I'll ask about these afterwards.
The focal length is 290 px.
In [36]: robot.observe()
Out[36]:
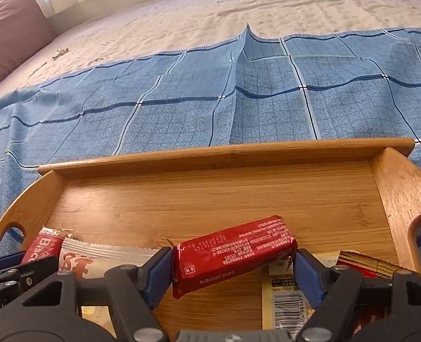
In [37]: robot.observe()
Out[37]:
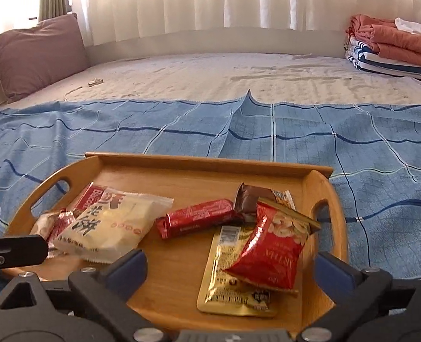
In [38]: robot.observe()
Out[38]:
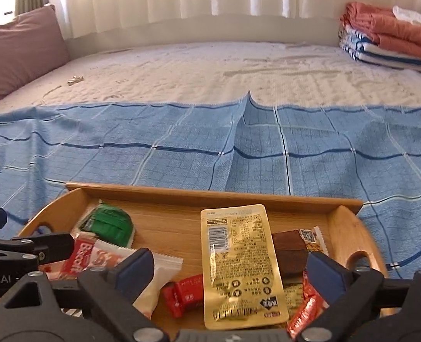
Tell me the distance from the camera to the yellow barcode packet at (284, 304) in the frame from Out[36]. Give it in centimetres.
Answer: roughly 15 cm
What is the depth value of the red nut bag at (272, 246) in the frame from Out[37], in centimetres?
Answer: roughly 22 cm
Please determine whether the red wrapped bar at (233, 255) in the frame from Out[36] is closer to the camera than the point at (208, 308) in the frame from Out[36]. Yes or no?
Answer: yes
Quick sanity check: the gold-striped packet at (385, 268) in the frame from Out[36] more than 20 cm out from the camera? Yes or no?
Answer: no
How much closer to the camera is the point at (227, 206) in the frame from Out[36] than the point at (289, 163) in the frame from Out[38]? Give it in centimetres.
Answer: 18 cm
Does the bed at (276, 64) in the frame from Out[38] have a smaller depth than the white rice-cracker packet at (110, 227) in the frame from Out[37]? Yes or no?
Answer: no
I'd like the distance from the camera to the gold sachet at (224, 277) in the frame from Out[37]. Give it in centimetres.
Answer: roughly 23 cm
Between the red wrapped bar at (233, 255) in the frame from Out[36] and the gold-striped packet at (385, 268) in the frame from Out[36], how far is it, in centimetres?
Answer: roughly 8 cm
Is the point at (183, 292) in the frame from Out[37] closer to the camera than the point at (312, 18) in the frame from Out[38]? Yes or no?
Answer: yes
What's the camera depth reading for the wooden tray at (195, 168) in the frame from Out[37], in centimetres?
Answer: roughly 40 cm
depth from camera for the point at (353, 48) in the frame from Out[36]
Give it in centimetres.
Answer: roughly 39 cm
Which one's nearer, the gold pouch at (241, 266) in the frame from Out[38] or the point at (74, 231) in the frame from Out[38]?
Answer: the gold pouch at (241, 266) in the frame from Out[38]
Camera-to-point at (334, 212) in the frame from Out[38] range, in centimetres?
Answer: roughly 29 cm
